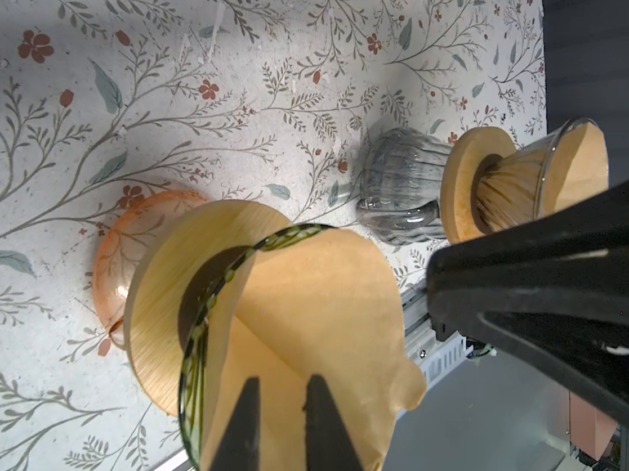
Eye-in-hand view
would 4 cm of forward travel leave the gripper short of the dripper at pixel (152, 306)
Reply YES or NO. YES.
Could you tell me how far to the left or right the dripper at pixel (152, 306) is from the fingers? I need it in centimeters. Left 5.4 cm.
